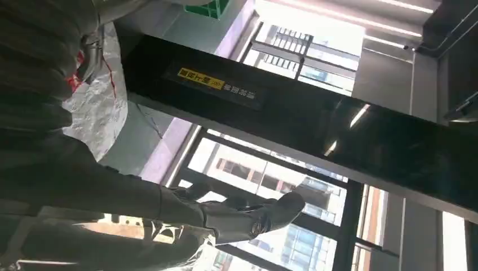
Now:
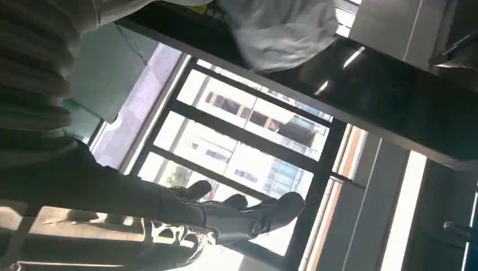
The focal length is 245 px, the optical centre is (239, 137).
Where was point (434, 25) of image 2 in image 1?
[432, 84]
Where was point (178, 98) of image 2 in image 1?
[189, 166]
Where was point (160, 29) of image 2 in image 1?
[179, 105]
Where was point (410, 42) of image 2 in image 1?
[412, 100]
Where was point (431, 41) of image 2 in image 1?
[432, 98]
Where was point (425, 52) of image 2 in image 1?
[429, 108]
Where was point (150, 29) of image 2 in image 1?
[170, 106]
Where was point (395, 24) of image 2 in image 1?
[394, 85]
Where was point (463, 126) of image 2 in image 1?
out of view
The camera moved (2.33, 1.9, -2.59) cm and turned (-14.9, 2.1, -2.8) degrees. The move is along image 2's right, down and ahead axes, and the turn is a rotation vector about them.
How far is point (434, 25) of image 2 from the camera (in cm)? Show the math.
Match in image 1: (432, 84)
Lens distortion: small
With the camera's turn undone = (432, 84) rotated by (14.9, -2.1, 2.8) degrees = (438, 25)
Disparity in x = 438 - 434 = 4 px, too small to triangulate
Depth ≈ 264.8 cm
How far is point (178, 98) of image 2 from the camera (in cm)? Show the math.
Match in image 1: (189, 166)
Lens distortion: small
With the camera's turn undone = (189, 166) rotated by (14.9, -2.1, 2.8) degrees = (179, 99)
Disparity in x = 179 - 178 = 1 px, too small to triangulate
Depth ≈ 298.5 cm
